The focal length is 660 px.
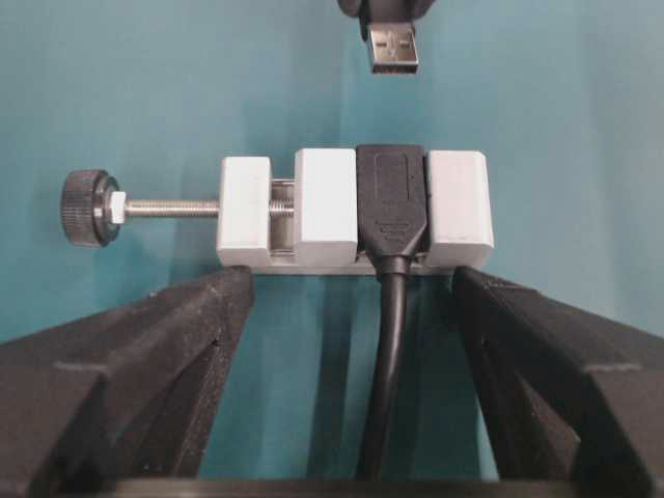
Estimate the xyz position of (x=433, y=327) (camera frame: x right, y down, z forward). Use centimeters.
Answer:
(2.8, 2.1, 16.7)

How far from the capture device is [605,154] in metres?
0.188

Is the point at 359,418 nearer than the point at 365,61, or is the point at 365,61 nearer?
the point at 359,418

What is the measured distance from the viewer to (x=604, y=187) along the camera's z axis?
0.184m

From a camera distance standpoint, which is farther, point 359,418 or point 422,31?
point 422,31

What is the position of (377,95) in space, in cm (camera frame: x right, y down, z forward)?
(1.7, -4.4, 19.5)

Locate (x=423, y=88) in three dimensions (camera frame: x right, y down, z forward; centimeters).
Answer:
(3.1, -4.6, 19.6)

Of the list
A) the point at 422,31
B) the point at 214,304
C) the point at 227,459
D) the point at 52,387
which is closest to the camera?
the point at 52,387

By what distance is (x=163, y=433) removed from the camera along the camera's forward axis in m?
0.125

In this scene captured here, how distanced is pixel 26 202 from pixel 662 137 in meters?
0.181

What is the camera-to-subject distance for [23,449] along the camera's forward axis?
0.067 m

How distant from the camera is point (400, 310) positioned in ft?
0.484

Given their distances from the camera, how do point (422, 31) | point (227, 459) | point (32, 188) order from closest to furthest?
point (227, 459), point (32, 188), point (422, 31)

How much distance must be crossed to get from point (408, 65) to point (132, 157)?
0.271 feet

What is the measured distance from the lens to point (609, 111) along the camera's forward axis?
193 millimetres

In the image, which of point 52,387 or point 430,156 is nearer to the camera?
point 52,387

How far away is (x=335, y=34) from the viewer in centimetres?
20.3

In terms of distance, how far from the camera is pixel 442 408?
160 mm

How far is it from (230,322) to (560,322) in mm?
74

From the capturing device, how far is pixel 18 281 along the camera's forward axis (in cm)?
17.1

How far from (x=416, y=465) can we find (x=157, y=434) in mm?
63
